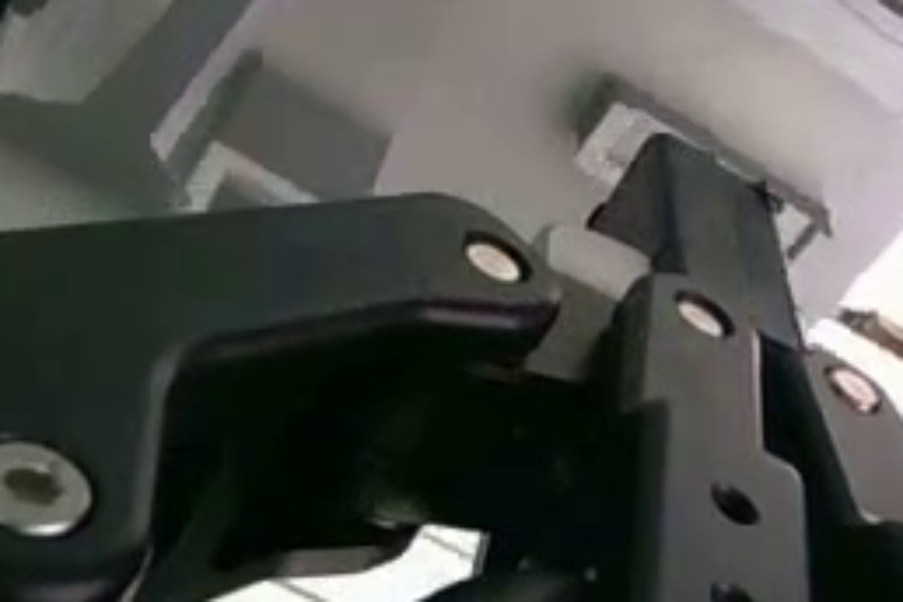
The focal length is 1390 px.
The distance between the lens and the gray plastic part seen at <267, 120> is 28.5 cm.
